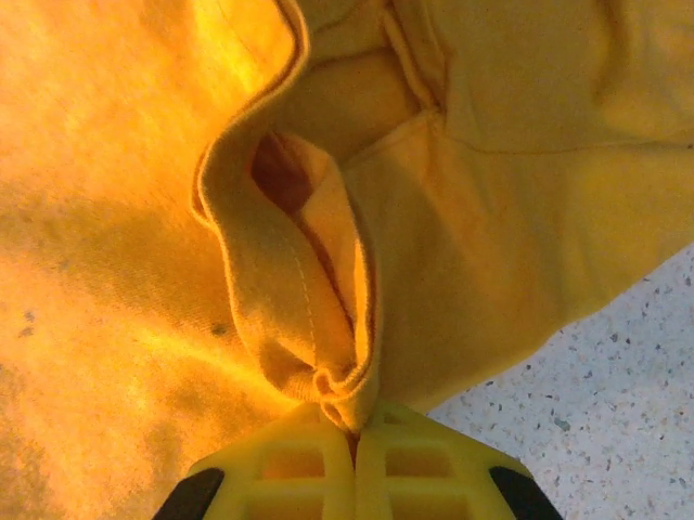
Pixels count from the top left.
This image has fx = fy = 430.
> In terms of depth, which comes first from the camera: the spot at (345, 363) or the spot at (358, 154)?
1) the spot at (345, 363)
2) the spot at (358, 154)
1
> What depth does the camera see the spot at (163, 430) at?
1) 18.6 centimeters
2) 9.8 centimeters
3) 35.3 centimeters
2
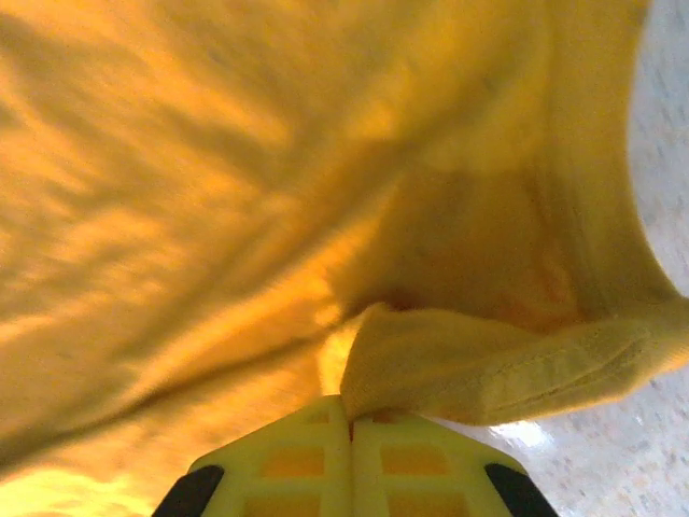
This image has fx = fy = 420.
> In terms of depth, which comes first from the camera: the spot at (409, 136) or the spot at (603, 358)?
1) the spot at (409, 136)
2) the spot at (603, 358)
2
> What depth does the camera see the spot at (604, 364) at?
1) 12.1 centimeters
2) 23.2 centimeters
1
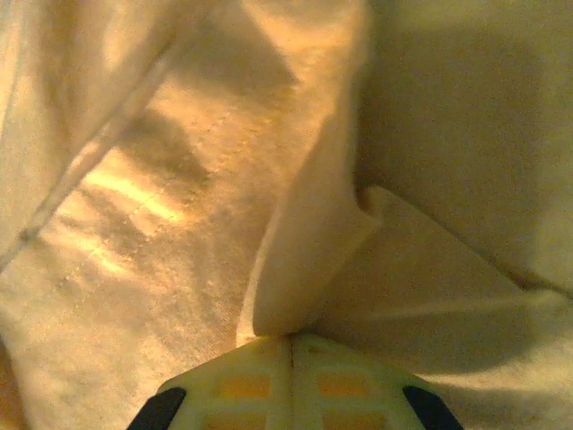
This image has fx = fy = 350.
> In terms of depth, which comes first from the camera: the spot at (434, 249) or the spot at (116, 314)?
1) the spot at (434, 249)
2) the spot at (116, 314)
1
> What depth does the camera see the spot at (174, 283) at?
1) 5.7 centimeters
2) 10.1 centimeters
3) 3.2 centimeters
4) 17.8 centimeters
2
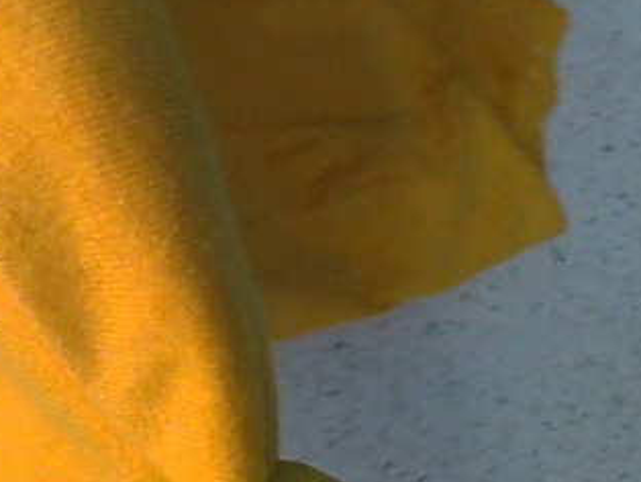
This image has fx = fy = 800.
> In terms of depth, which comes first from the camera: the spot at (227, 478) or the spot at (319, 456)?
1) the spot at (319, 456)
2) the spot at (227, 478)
2
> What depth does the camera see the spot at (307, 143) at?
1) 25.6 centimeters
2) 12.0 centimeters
1
